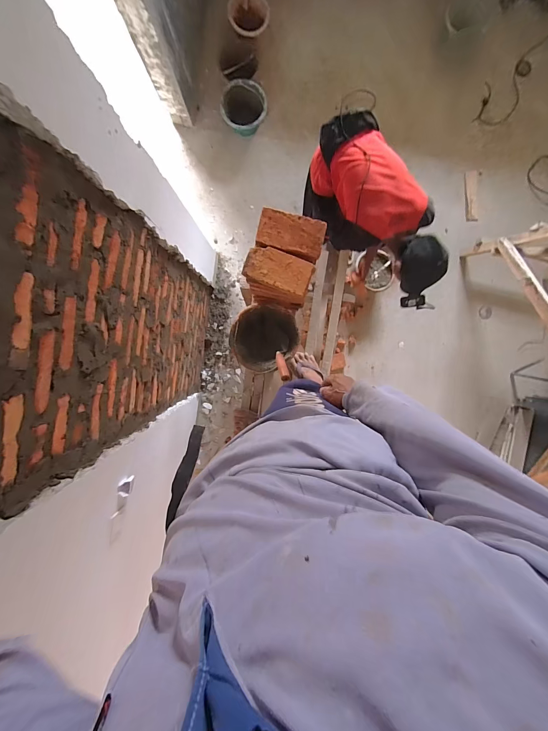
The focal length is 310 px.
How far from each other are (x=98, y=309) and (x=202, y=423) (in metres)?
1.353

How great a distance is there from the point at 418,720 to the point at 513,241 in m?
2.004

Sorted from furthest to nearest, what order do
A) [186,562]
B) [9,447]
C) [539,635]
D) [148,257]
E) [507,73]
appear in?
[507,73] > [148,257] > [9,447] > [186,562] > [539,635]

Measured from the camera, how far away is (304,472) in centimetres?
31.0

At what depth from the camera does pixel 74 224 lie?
0.694m

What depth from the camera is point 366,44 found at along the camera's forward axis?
174.5 centimetres

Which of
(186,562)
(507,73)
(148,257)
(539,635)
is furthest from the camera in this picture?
(507,73)

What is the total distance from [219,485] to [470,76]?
257.0 cm

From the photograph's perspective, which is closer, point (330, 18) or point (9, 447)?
point (9, 447)

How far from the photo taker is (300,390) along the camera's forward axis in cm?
77.2

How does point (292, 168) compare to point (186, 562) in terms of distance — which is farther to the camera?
point (292, 168)

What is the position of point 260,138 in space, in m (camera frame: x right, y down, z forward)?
(-0.086, -1.432, 1.939)

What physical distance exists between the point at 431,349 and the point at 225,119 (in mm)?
1934

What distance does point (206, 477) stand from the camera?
362mm

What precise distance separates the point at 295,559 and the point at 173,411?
1.455m

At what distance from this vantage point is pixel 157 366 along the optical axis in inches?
51.91

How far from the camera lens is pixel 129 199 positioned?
0.855 m

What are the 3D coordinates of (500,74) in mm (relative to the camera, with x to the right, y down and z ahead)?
(1280, -1644, 1733)

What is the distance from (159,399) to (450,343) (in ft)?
6.064

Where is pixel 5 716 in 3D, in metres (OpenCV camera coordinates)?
(-0.284, 0.372, 0.325)

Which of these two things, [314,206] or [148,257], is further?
[314,206]

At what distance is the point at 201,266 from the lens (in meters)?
1.667

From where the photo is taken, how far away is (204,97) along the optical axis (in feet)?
6.219
